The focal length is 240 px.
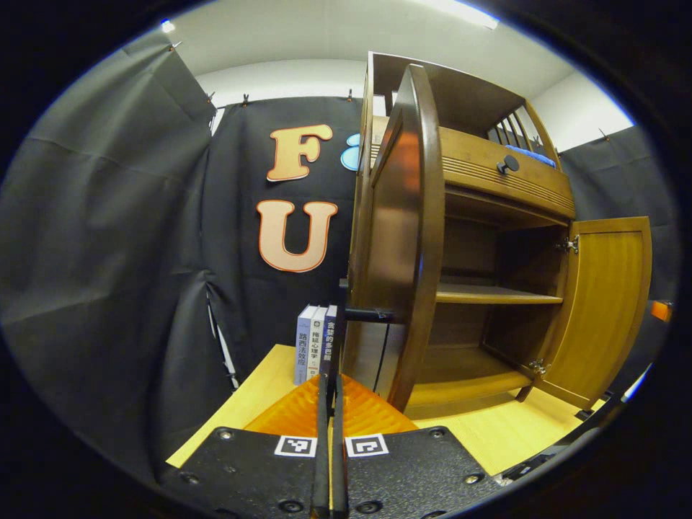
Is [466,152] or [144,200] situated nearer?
[466,152]

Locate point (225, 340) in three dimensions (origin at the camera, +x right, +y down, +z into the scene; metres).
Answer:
(-0.556, 0.431, 0.911)

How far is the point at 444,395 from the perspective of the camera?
0.464m

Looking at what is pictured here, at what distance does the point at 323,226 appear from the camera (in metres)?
0.903

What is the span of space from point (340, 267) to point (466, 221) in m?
0.523

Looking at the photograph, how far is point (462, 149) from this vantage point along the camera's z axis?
0.380 m

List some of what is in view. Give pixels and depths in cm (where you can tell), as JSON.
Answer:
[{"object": "inner shelf", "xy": [494, 294]}, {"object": "pale wooden table", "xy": [506, 433]}, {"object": "shoe cabinet", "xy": [506, 184], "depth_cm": 37.7}]

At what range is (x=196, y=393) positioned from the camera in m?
0.640

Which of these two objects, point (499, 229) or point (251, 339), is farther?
point (251, 339)

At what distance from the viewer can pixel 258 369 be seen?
63.1 centimetres

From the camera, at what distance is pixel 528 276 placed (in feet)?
1.803

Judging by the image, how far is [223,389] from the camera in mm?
822

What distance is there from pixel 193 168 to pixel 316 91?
0.809 m

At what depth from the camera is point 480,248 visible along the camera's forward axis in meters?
0.718

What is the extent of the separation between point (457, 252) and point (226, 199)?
3.139 feet

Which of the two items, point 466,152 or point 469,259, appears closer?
point 466,152

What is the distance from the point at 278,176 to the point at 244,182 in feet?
0.550

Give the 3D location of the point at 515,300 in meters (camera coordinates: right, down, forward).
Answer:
(0.359, 0.094, 0.384)
